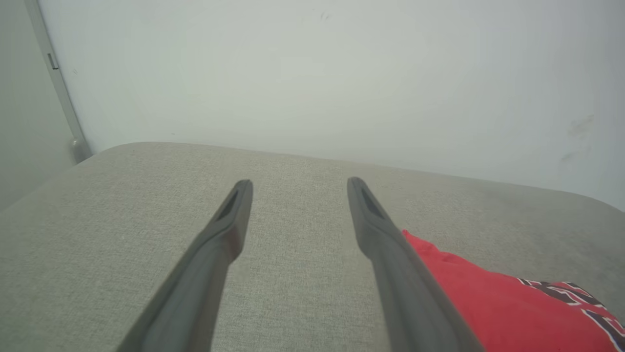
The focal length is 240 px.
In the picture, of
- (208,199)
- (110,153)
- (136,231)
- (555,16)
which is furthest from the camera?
(555,16)

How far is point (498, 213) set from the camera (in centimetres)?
37.3

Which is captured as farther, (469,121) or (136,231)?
(469,121)

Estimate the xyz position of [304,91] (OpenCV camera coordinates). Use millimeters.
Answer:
(-18, -187, 601)

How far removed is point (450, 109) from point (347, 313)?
0.580m

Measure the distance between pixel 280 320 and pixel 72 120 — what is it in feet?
2.771

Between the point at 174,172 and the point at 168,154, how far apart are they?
0.078 meters

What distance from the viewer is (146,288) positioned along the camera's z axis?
8.31 inches

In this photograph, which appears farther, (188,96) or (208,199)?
(188,96)

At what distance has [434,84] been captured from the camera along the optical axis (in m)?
0.580

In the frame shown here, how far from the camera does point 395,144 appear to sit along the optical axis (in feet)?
2.161

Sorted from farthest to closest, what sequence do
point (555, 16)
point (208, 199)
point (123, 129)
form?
point (123, 129)
point (555, 16)
point (208, 199)

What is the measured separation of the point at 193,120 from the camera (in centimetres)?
65.5

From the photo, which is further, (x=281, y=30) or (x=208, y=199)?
(x=281, y=30)

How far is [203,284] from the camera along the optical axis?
62 mm

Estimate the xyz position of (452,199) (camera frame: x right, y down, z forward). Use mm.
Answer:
(235, 55, 395)

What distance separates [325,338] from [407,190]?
278 millimetres

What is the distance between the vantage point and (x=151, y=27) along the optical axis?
1.794 feet

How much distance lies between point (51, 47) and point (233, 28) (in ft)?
1.585

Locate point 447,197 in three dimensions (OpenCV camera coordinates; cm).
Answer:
(22.7, 5.2, 39.9)

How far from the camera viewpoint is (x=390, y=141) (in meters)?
0.654

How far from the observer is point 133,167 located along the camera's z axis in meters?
0.381

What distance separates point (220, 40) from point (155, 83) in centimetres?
21.7
